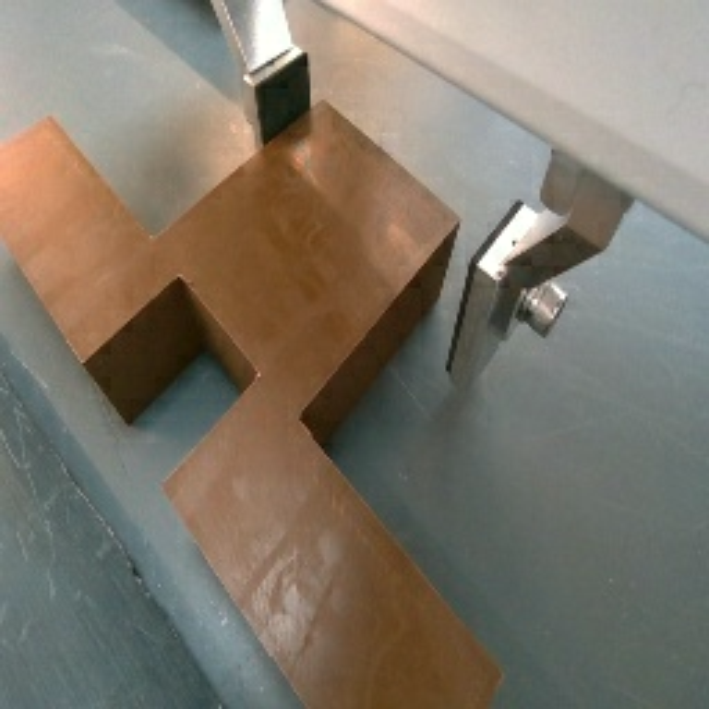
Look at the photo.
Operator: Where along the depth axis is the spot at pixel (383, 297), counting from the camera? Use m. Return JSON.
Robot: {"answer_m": 0.130}
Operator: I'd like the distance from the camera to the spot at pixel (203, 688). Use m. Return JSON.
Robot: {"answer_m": 0.102}
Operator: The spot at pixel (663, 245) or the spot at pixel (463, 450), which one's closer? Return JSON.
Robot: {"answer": "spot at pixel (463, 450)"}
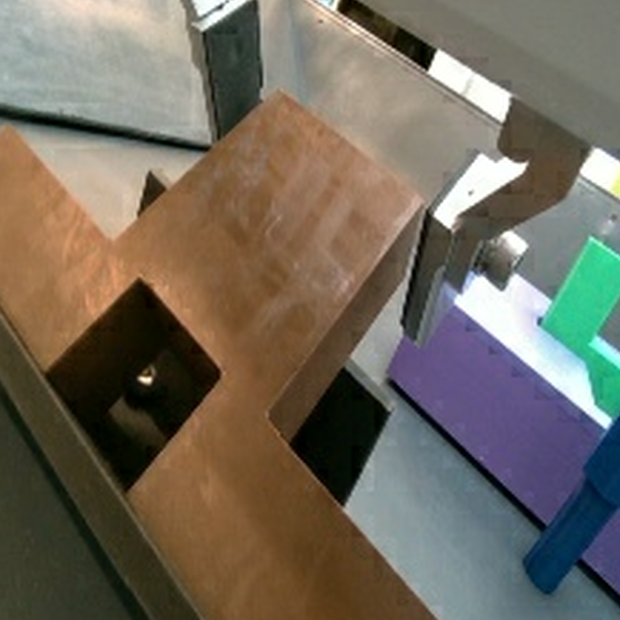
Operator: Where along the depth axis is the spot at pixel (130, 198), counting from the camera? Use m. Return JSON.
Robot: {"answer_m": 0.275}
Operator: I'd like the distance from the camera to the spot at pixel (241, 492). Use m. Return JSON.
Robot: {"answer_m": 0.097}
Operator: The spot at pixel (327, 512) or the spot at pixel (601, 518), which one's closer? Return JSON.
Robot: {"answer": "spot at pixel (327, 512)"}
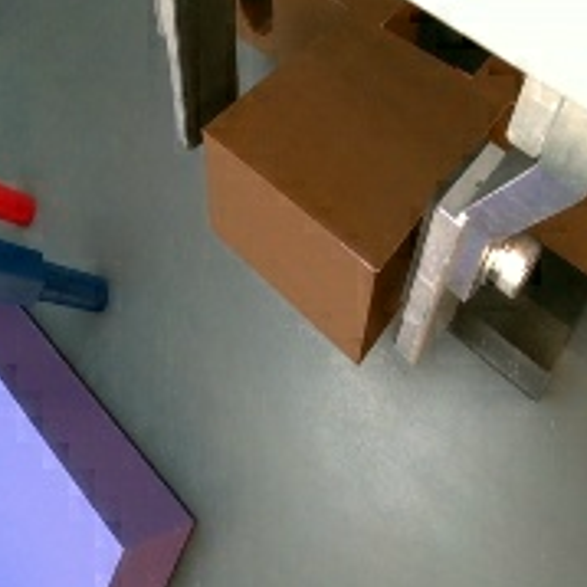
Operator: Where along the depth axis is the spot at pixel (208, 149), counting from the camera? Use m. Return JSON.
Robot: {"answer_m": 0.150}
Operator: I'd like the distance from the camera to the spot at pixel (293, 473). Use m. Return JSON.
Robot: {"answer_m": 0.225}
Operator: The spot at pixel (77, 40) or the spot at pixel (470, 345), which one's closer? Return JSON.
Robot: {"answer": "spot at pixel (470, 345)"}
